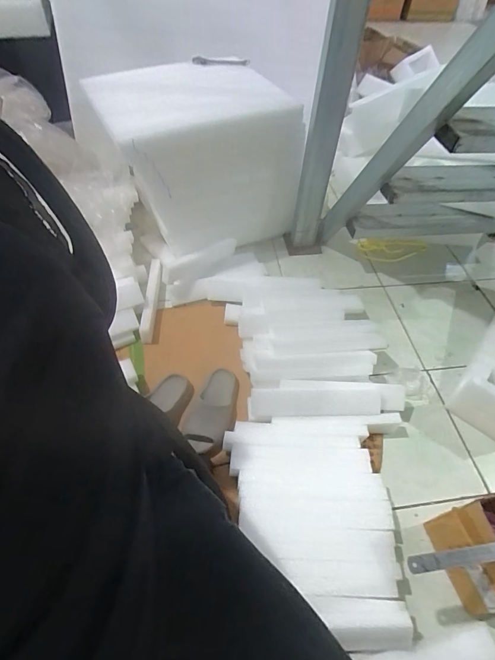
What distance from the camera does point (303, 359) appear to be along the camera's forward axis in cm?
111.1

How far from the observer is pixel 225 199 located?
1.37 m

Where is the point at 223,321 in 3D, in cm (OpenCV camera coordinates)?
(-8.7, -2.9, 131.8)

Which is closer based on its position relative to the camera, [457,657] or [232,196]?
[457,657]

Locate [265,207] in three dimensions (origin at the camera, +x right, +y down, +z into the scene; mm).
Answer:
(75, -506, 1502)

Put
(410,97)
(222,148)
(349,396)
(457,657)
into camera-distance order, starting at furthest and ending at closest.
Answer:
1. (410,97)
2. (222,148)
3. (349,396)
4. (457,657)

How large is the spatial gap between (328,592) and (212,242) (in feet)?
3.84

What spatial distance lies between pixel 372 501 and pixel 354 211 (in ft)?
3.29

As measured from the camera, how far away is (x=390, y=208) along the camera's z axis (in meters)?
1.46

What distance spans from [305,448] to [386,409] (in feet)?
0.94

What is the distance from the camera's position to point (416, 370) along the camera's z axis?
1.25 meters

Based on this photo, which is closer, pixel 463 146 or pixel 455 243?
pixel 463 146

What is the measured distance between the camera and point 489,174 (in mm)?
1177

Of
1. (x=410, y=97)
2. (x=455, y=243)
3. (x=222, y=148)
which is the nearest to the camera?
(x=222, y=148)

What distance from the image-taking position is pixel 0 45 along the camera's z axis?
1227 mm

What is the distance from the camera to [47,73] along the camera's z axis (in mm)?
1304

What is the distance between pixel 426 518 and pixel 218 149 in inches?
49.47

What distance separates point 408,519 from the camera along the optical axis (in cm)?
96.9

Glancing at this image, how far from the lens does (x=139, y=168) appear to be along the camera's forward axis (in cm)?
110.9

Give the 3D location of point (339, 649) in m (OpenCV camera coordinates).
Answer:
(0.099, 0.344, 0.391)

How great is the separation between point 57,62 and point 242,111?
0.73 m

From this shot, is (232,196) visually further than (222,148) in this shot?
Yes

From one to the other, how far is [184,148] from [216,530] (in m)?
1.08
